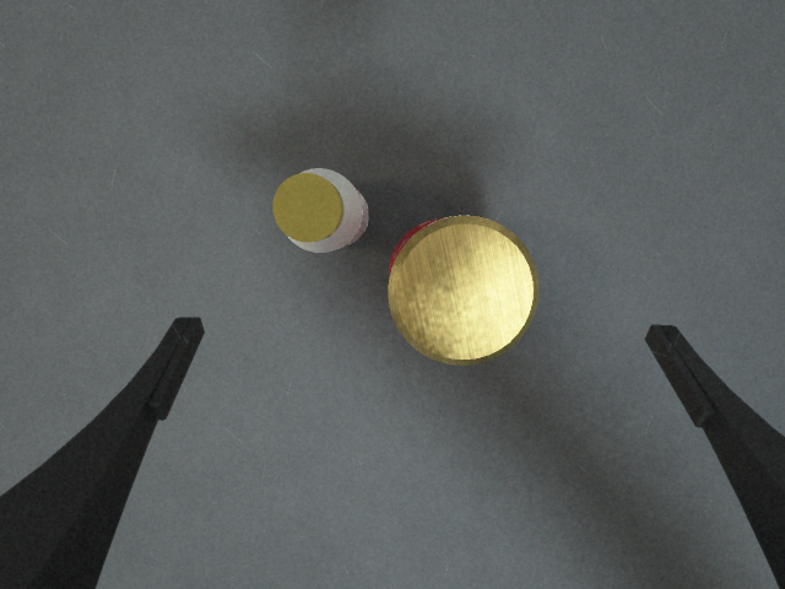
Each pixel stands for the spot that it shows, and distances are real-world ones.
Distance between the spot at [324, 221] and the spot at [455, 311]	8 cm
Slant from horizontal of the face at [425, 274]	0 deg
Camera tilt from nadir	8 deg
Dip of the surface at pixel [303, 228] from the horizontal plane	0 deg
